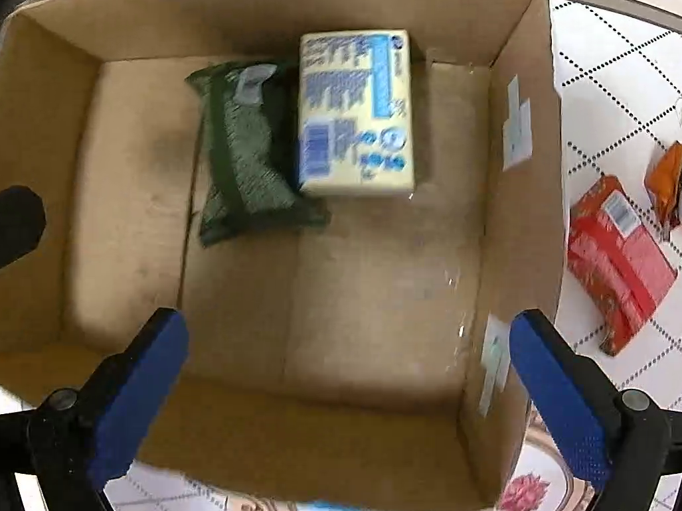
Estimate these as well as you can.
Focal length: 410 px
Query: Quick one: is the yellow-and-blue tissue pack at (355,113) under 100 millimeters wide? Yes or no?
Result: Yes
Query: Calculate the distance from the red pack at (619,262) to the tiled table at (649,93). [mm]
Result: 141 millimeters
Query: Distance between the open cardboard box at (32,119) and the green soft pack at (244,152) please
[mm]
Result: 172 millimeters
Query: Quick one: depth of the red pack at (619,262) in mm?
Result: 214 millimeters
